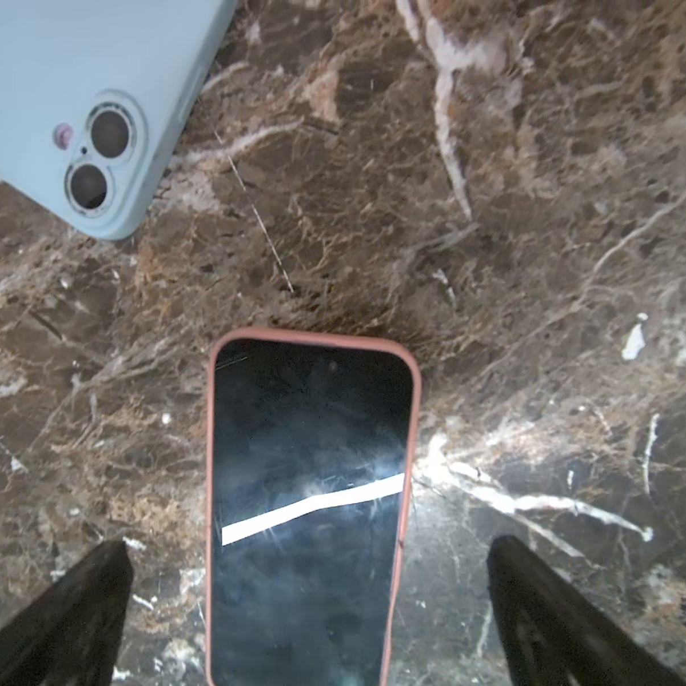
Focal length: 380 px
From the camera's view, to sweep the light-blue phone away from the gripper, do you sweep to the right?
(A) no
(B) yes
A

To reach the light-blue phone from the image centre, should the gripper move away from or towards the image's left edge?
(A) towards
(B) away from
A

